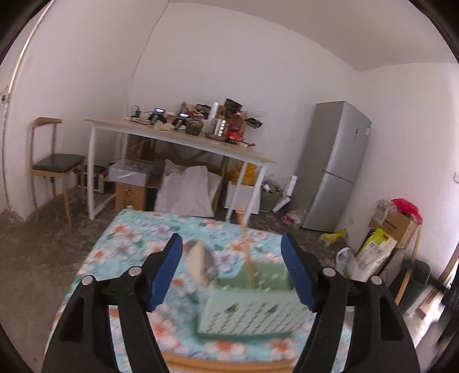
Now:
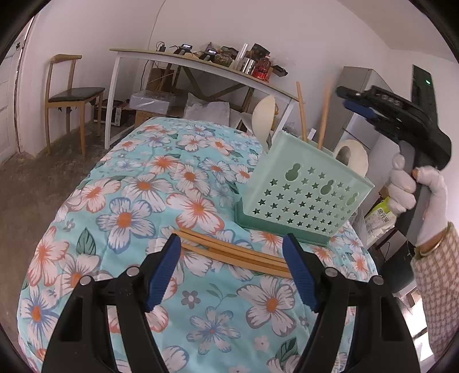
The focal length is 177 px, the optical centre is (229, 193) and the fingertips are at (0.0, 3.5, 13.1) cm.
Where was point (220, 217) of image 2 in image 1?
[178, 336]
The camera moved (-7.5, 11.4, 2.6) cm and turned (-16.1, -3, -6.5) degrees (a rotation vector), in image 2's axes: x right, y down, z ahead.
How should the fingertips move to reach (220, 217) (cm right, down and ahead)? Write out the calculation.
Same point in image 1: (178, 336)
Lens distortion: too large to triangulate
Depth by eye ~ 22.2 cm
Right of the camera = (x - centre x) * depth / focal length = (220 - 229) * 22.2 / 177 = -1.1 cm
Down from the camera = (y - centre y) * depth / focal length = (217 - 193) * 22.2 / 177 = 3.0 cm
From the fingertips = (right, down, depth) - fingertips = (-1.1, 3.0, 22.2) - (0.0, 3.5, 13.1) = (-1.1, -0.5, 9.1) cm
Between the fingers? no
